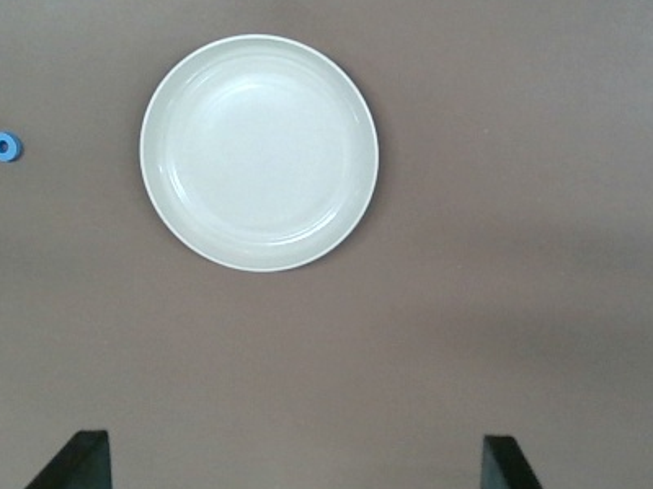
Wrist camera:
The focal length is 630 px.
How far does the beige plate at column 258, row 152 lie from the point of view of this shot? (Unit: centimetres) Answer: 54.5 cm.
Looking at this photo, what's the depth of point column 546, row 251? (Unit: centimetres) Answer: 56.1 cm.
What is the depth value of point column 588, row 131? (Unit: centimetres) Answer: 53.2 cm.
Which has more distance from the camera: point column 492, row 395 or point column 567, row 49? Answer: Point column 492, row 395.
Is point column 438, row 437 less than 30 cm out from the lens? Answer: Nope.
